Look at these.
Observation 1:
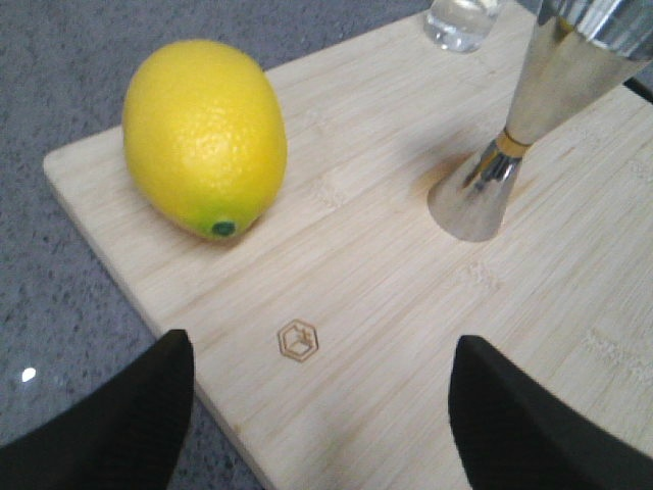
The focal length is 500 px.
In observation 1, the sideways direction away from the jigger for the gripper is left.
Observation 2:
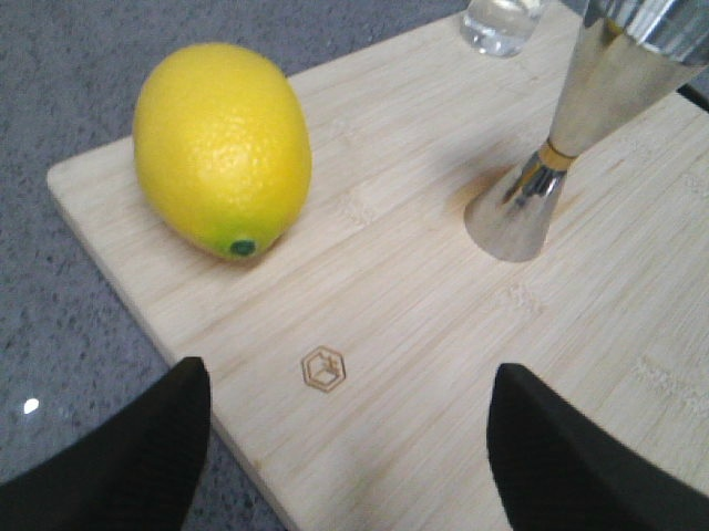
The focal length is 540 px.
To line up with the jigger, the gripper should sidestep right.
